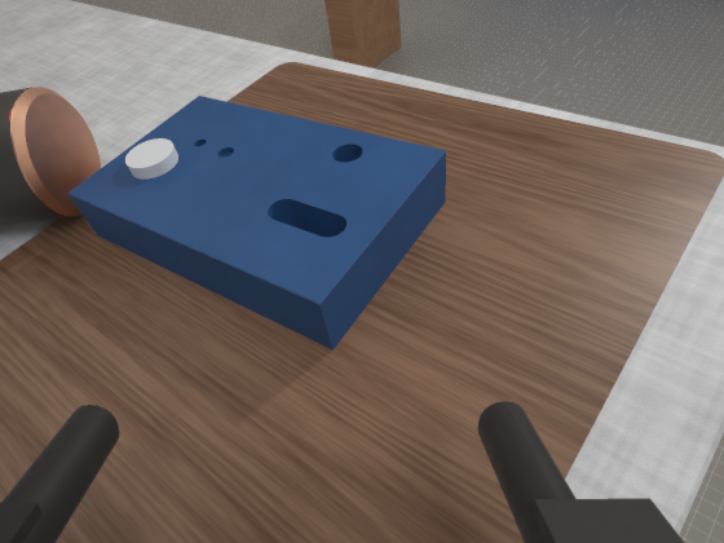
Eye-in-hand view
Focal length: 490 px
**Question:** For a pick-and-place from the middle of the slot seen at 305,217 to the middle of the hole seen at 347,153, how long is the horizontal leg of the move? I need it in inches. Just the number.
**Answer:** 2.0

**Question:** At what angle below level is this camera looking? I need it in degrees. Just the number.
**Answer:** 47

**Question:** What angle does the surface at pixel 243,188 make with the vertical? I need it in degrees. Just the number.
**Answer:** 90

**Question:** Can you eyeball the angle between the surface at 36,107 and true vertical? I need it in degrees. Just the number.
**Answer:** 1

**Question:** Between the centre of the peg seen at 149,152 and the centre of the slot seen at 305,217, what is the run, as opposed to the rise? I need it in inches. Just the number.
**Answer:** 4.3

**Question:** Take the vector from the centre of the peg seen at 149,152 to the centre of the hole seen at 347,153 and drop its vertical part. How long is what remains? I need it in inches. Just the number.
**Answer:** 4.4

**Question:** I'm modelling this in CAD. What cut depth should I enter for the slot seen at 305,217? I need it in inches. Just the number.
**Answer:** 0.7

